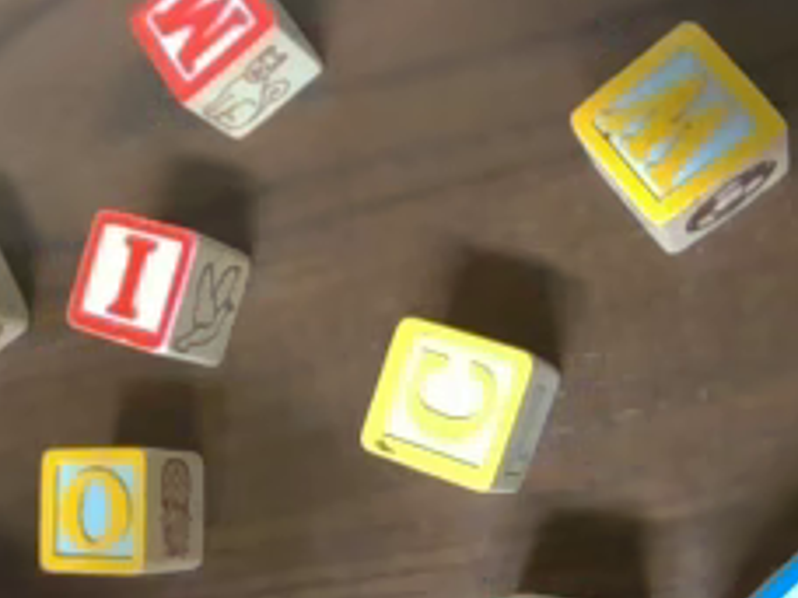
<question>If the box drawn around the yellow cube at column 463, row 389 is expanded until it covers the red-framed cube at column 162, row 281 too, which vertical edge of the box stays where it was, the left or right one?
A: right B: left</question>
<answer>A: right</answer>
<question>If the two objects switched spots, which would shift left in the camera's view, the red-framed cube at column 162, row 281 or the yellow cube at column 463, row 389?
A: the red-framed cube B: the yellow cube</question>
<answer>B: the yellow cube</answer>
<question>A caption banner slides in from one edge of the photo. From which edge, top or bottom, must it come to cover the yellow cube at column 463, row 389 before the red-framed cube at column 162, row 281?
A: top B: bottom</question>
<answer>B: bottom</answer>
